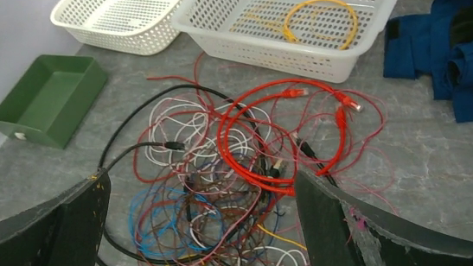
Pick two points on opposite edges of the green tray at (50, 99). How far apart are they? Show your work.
Physical size ≈ 21.1 cm
Opposite edges: (22, 138), (76, 56)
Size in the image = √((76 - 22)² + (138 - 56)²) = 98 px
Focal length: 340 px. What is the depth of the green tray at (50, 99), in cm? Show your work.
Depth = focal length × physical size / size in the image = 340 × 21.1 / 98 = 73.2 cm
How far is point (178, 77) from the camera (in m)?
0.675
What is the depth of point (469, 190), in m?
0.404
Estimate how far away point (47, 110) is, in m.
0.746
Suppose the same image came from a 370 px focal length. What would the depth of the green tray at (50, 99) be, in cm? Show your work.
Depth = focal length × physical size / size in the image = 370 × 21.1 / 98 = 79.7 cm
